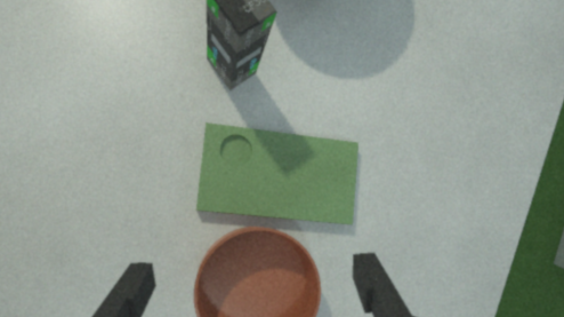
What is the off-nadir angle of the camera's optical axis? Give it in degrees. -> 13
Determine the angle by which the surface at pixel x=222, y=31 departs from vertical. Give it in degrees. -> 0
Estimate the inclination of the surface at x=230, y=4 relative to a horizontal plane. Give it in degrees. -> 0
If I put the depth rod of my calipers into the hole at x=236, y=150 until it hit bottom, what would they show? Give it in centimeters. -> 0.4
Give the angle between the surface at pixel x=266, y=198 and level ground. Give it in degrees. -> 0
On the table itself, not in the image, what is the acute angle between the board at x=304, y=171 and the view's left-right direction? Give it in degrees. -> 5
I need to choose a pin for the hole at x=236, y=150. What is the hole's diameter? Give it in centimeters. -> 2.0
